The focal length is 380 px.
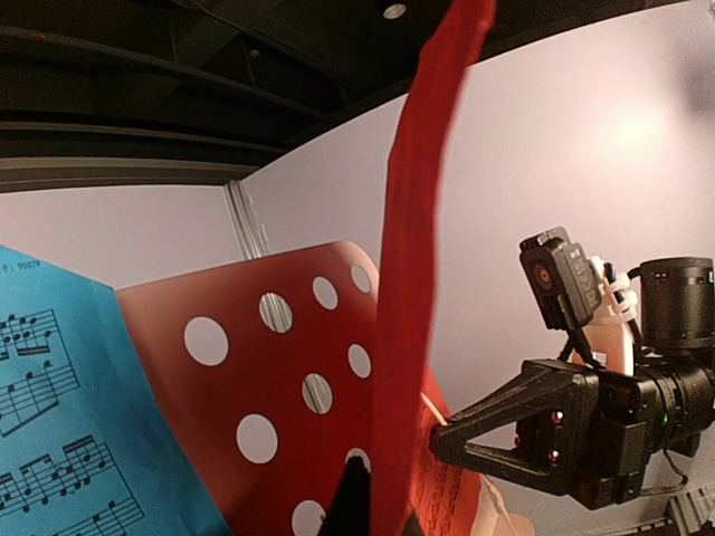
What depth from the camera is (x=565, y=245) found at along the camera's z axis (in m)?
0.174

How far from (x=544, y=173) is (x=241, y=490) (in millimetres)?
591

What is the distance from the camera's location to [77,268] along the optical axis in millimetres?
428

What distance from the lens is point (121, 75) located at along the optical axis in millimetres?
2037

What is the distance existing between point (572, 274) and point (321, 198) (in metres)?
0.596

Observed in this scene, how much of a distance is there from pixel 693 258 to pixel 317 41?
3.057 m

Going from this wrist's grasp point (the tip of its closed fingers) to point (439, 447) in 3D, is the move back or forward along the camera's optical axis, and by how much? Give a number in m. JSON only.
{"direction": "forward", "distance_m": 0.077}

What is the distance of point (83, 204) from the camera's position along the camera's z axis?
0.459 meters

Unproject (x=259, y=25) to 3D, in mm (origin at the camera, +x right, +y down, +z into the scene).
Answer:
(-758, -1791, 2160)

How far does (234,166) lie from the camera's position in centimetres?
341.0

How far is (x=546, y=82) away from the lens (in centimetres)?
50.4

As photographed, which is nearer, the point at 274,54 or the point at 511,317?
the point at 511,317

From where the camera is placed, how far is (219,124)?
9.912 ft

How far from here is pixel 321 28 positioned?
2403 millimetres

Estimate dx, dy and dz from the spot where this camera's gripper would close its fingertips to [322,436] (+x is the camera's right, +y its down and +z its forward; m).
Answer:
(-0.021, 0.016, 0.063)

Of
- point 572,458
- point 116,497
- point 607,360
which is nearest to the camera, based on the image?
point 116,497

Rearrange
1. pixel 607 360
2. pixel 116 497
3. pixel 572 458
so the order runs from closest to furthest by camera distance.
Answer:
pixel 116 497, pixel 572 458, pixel 607 360

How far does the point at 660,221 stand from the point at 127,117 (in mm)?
3065

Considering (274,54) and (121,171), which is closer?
(121,171)

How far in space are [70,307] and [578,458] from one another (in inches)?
8.68

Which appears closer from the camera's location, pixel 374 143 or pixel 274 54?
pixel 374 143

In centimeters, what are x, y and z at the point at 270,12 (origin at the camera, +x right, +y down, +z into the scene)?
(-66.8, -184.6, 209.8)

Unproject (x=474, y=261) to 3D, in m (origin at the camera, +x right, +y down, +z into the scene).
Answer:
(0.180, -0.030, 0.619)

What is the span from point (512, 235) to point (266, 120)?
3462 mm

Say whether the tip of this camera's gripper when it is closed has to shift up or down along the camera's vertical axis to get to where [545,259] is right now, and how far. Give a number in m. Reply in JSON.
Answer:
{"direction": "up", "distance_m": 0.063}

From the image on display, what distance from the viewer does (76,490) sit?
0.066 m

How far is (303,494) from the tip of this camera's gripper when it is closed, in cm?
5.9
